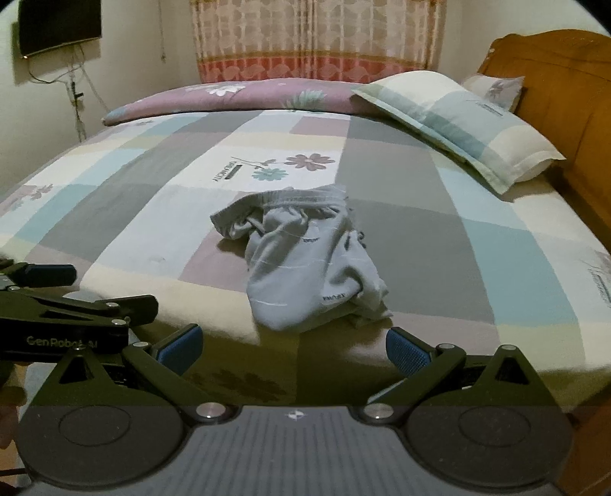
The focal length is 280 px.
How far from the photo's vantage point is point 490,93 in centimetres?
93.1

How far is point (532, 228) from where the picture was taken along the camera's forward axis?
0.43 m

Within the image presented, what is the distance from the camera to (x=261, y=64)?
2.16 m

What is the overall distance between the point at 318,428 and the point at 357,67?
2.75 m

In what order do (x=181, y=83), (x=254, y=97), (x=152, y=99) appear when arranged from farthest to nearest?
(x=181, y=83)
(x=152, y=99)
(x=254, y=97)

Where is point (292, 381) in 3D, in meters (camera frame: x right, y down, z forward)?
(-0.005, 0.139, 0.312)

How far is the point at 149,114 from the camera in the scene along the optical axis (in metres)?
1.11

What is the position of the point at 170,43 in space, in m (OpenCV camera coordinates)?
(-1.259, -2.188, 1.992)

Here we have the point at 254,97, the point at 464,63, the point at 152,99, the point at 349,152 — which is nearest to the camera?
the point at 349,152

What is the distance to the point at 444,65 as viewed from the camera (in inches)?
73.51

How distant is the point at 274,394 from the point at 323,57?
2658 mm

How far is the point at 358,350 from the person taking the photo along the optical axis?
28.1cm

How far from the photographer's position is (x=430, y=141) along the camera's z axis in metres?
0.75

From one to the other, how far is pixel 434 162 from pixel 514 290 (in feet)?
1.45

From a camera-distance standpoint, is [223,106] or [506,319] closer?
[506,319]

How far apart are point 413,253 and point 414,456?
0.38 meters

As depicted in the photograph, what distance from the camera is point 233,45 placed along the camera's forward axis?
80.83 inches

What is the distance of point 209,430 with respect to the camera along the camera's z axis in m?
0.05

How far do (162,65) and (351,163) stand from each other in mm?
2608

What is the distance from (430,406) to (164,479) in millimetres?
57

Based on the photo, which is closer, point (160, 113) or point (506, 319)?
point (506, 319)

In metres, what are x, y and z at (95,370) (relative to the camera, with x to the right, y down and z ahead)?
(-0.058, 0.031, 0.063)

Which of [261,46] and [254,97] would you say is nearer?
[254,97]
